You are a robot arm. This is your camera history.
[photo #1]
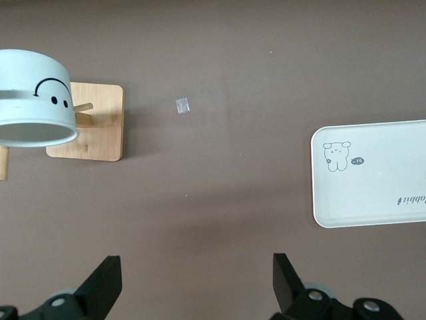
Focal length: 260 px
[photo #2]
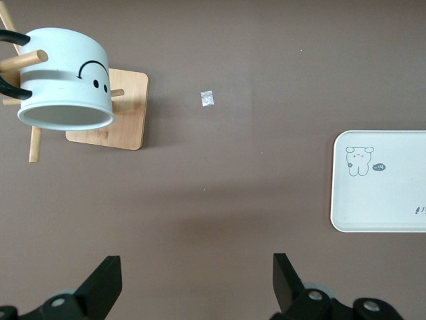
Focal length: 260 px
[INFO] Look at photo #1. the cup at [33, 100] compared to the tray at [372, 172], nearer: The cup
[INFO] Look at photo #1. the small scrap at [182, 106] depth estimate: 55.2 cm
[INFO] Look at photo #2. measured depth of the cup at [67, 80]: 25.8 cm
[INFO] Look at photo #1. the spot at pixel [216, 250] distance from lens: 57.6 cm
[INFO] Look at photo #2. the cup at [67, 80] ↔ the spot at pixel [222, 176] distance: 36.0 cm
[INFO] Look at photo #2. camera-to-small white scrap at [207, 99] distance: 54.3 cm
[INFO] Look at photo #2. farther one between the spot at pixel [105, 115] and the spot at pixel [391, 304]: The spot at pixel [391, 304]
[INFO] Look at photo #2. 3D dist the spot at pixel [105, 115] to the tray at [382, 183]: 56.1 cm
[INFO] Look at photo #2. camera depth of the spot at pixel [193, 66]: 53.7 cm
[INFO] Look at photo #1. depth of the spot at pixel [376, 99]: 54.6 cm
